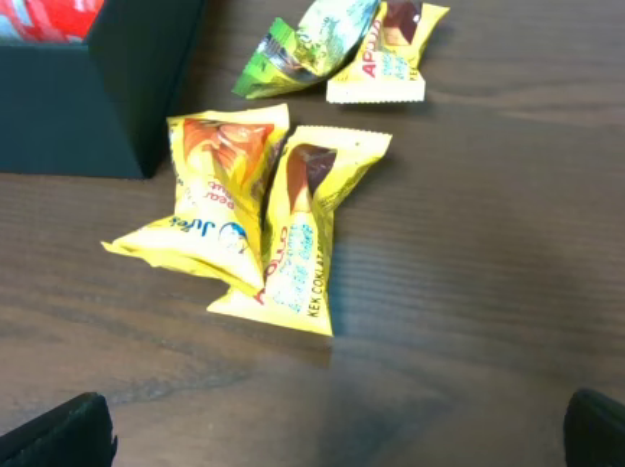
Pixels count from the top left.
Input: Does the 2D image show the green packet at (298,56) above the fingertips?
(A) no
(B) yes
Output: (B)
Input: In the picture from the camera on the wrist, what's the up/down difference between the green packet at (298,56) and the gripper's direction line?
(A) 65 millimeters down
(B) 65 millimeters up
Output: (B)
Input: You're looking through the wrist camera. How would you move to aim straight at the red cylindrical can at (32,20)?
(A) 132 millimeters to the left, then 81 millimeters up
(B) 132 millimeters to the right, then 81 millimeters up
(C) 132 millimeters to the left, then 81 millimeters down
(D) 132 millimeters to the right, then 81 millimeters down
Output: (A)
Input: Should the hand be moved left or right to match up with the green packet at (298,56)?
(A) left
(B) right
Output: (A)
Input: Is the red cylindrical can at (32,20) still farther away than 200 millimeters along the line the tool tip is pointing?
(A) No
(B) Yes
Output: (A)
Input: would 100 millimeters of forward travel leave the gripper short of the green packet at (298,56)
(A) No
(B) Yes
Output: (B)
